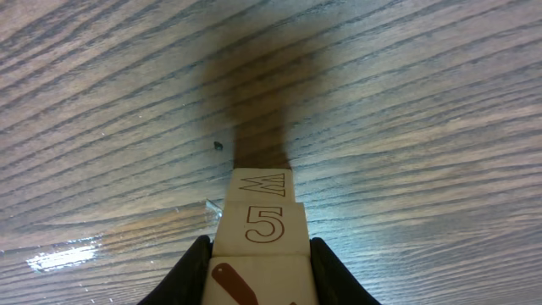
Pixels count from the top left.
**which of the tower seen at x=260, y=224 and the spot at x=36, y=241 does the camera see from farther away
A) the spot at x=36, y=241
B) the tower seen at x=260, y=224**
A

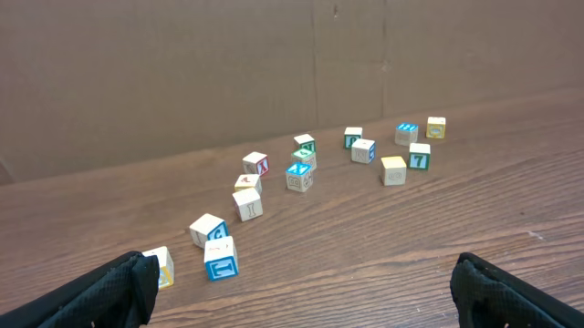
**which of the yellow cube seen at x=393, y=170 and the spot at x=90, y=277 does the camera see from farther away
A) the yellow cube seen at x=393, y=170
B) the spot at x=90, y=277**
A

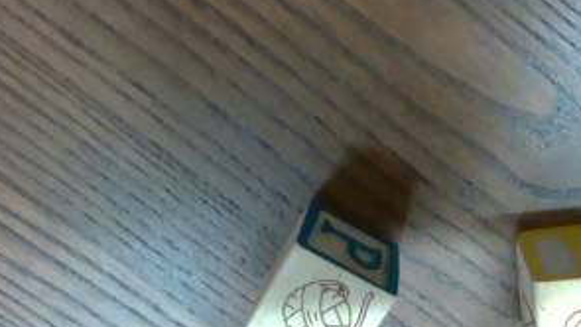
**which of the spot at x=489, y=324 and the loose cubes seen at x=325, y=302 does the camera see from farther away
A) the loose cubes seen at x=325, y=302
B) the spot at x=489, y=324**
B

